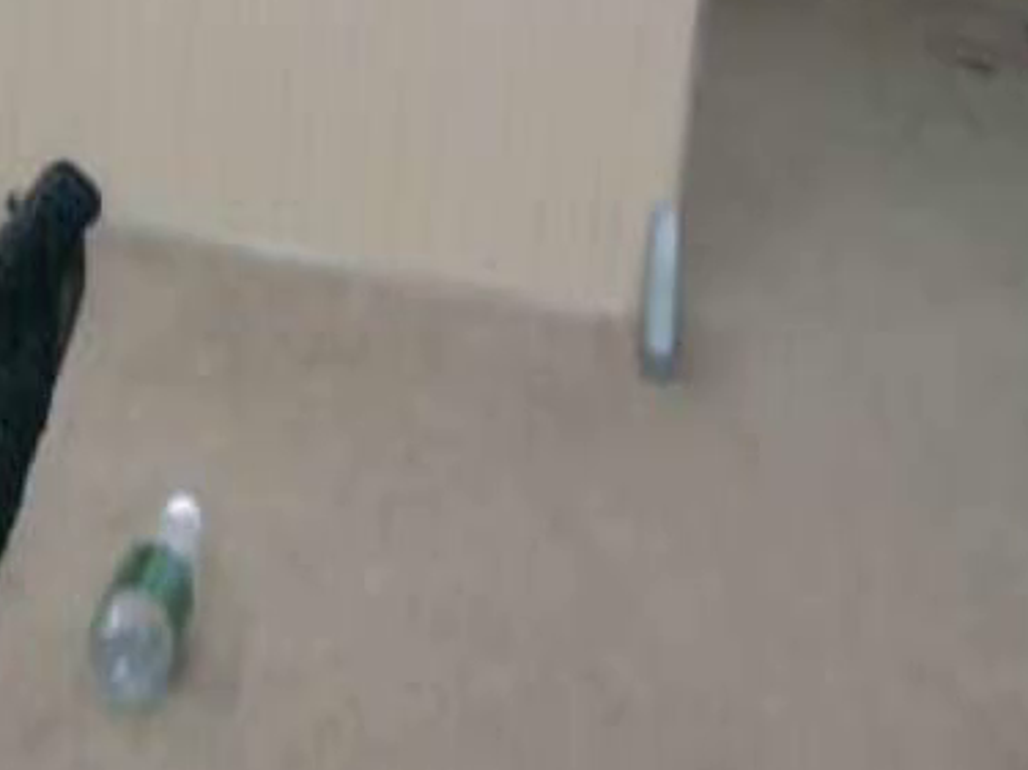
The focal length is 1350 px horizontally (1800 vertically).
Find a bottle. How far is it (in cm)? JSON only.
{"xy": [146, 606], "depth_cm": 89.1}
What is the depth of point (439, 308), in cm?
149.6
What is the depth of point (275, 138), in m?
1.504
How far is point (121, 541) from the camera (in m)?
1.036
